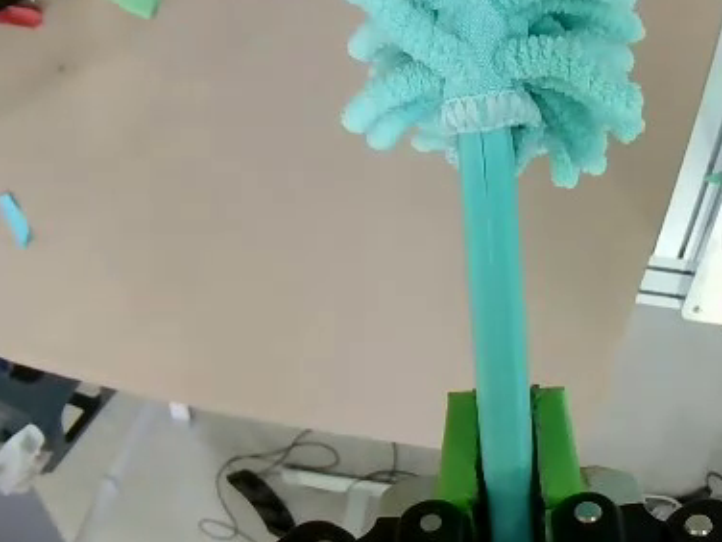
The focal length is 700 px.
Operator: Is the spot at pixel (306, 93) out past 26 centimetres from the camera? (Y/N)
Robot: Y
Operator: What is the Euclidean distance between the spot at pixel (4, 77) and the spot at pixel (162, 216), in centimetres? Leave out the unit.
Robot: 16.5
Operator: How far apart, point to point, are the spot at pixel (492, 60) and the spot at pixel (4, 394), in centimetres? Leave out the unit.
Robot: 182.5
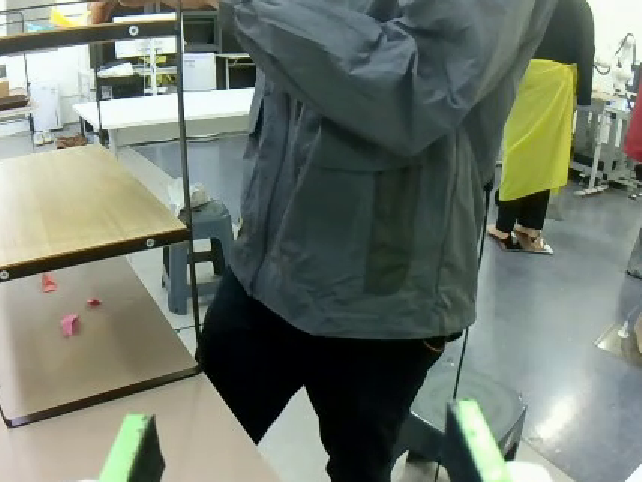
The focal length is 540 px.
Operator: Is the spot at pixel (449, 292) out past 36 centimetres from the camera? (Y/N)
Robot: Y
Operator: What is the Euclidean distance between the spot at pixel (449, 292) and the spot at pixel (560, 455), in centimetres? Leave out the unit.
Robot: 126.3
Operator: How far apart, point to point, are the spot at pixel (570, 66) and the spot at pixel (482, 268), in centimetres? Leave out the unit.
Robot: 115.6
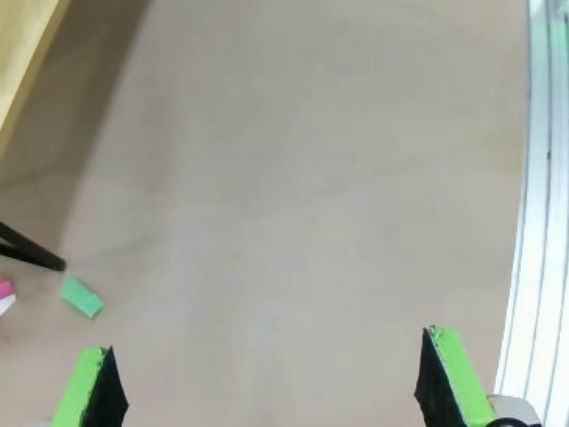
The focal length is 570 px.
Operator: Is the spot at pixel (524, 312) out past 100 centimetres from the camera? (Y/N)
Robot: N
Operator: What is the Euclidean distance between the spot at pixel (242, 287) and the spot at pixel (44, 275), in centimetres? Leave out the unit.
Robot: 18.8
Operator: How far apart, point to point, are the spot at pixel (482, 39) and the spot at pixel (329, 271), in centimetres? Leave out the unit.
Robot: 29.2
